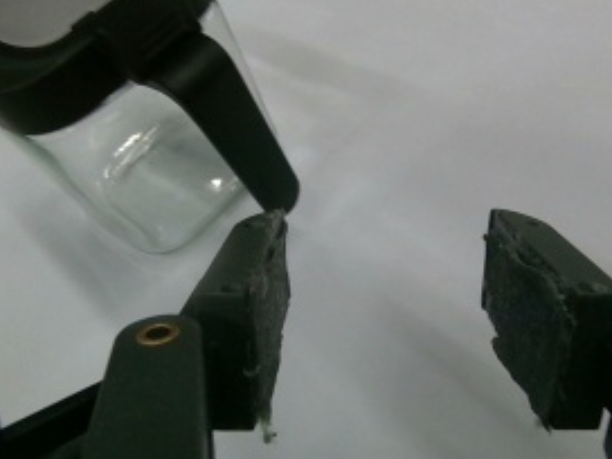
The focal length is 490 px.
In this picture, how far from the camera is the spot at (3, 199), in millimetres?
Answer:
235 mm
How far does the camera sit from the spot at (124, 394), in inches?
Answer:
2.4 in
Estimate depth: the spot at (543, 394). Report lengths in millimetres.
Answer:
73 mm
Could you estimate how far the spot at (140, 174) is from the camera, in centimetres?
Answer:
21.9 cm
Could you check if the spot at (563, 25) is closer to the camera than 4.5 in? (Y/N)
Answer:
N
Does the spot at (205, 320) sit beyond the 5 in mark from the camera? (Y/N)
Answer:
N
